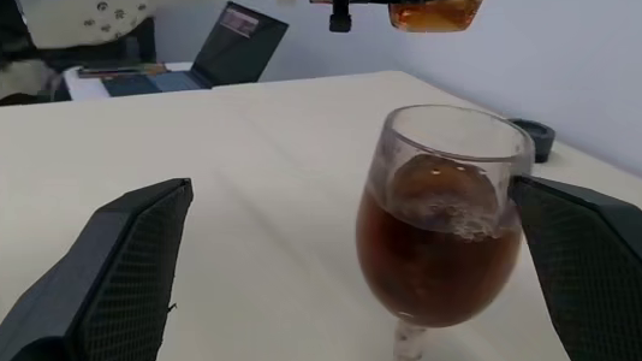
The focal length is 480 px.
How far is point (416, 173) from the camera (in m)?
0.183
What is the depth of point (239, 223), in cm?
42.3
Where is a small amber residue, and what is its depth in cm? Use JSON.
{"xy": [437, 12], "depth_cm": 27.5}
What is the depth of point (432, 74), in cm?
84.7
